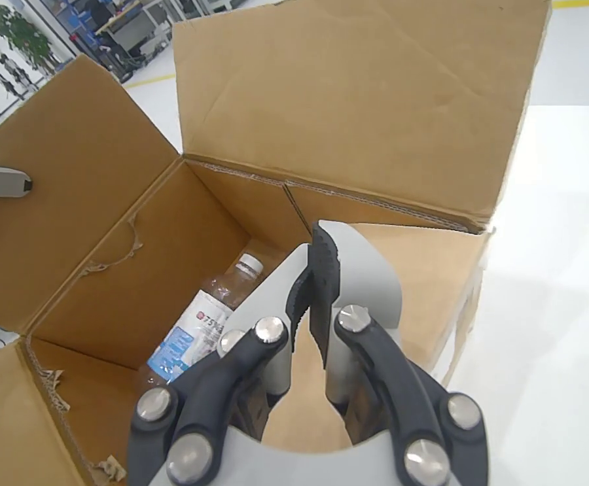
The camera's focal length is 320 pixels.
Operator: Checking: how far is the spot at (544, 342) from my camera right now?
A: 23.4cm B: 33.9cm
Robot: A
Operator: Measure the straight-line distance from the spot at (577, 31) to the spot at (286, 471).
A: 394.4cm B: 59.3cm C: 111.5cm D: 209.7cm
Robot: D
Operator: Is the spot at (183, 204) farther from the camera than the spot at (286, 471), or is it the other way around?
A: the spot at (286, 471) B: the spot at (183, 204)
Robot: B
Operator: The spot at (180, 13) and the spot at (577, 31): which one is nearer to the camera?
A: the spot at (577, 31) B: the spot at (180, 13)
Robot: A
